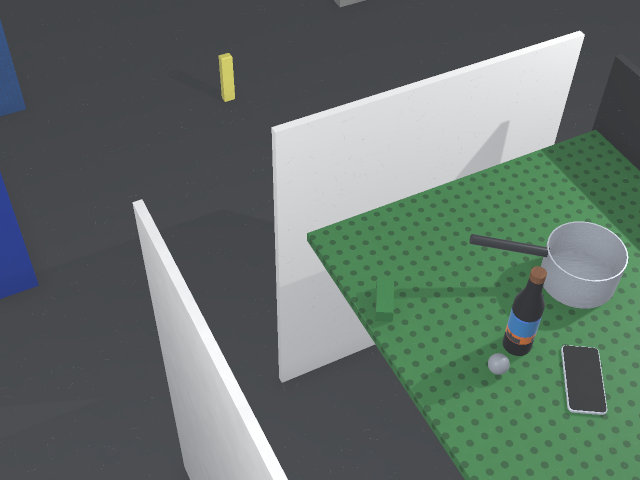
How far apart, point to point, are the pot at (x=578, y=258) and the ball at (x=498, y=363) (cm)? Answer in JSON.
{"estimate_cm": 38}
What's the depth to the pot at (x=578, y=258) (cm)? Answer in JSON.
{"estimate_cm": 202}
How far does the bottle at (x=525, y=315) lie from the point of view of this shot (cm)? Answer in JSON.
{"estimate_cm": 175}
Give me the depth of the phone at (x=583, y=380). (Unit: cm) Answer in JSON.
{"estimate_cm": 180}
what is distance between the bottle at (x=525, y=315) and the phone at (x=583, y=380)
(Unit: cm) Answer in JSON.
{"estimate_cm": 19}
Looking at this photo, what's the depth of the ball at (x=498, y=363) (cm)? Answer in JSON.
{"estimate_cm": 179}
